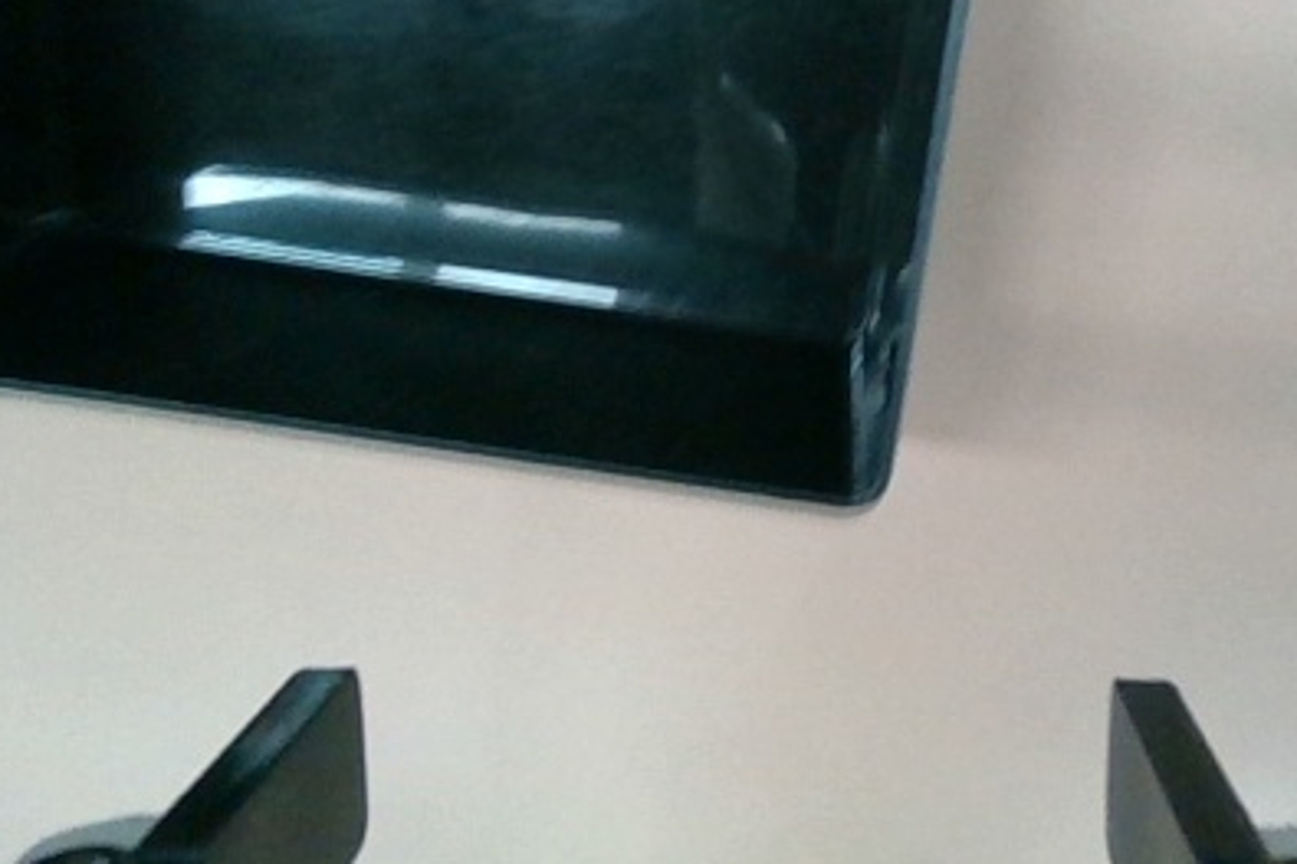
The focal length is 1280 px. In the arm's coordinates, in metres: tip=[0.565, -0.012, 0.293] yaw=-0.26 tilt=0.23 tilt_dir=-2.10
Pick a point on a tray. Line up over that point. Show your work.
Tray: pixel (464, 14)
Going straight down, the gripper lands at: (844, 138)
Gap right in the image: about -0.130 m
Gap up in the image: about 0.043 m
Image right, in the arm's axes = (cos(yaw), sin(yaw)) = (cos(-0.26), sin(-0.26)) = (0.966, -0.257)
Image up, in the arm's axes = (-sin(yaw), cos(yaw)) = (0.257, 0.966)
Move = gap right * image right + gap up * image up = -0.130 * (0.966, -0.257) + 0.043 * (0.257, 0.966) = (-0.115, 0.075) m
Target = tip + move = (0.565, -0.012) + (-0.115, 0.075) = (0.450, 0.063) m
Length of the move = sqrt((-0.115)^2 + 0.075^2) = 0.137 m
Already lined up (within 0.02 m)? 0.137 >= 0.02, so no
